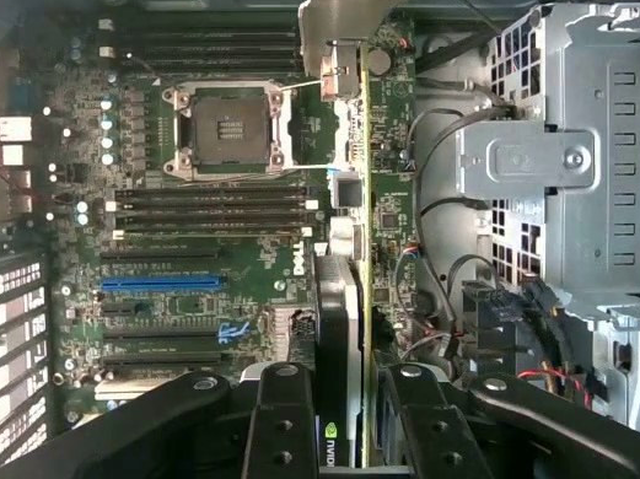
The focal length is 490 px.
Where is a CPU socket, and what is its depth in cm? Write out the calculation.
Position in the image: (230, 123)
Opposite edges: (175, 131), (287, 129)
Size in the image = √((287 − 175)² + (131 − 129)²) = 112 px
Real size ≈ 8.6 cm
Distance = focal length × real size / size in the image = 490 × 8.6 / 112 = 37.6 cm
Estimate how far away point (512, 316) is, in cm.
29.6
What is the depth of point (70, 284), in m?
0.372
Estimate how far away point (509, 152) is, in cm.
29.9
